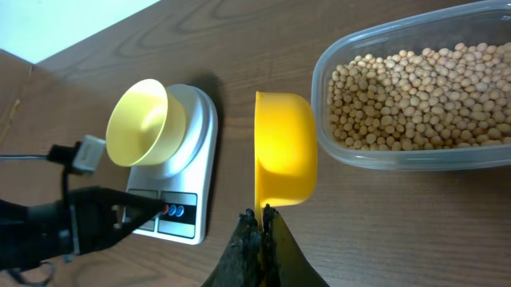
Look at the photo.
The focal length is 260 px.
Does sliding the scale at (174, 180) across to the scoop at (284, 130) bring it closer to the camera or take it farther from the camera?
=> Closer.
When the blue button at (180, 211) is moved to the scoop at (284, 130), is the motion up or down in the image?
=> Up.
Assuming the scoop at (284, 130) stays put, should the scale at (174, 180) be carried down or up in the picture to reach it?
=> Up.
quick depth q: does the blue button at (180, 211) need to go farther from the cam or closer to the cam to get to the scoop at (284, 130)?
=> Closer.
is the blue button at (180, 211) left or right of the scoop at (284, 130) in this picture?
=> Left.
